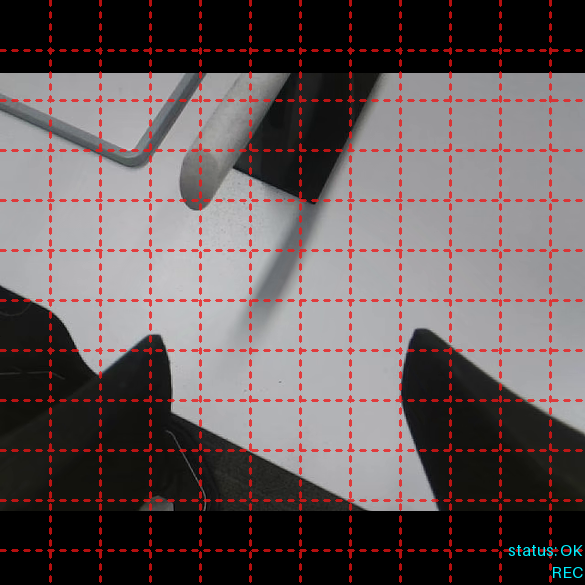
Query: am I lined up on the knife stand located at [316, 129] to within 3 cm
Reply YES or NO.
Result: NO
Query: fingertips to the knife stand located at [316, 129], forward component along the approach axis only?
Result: 27.8 cm
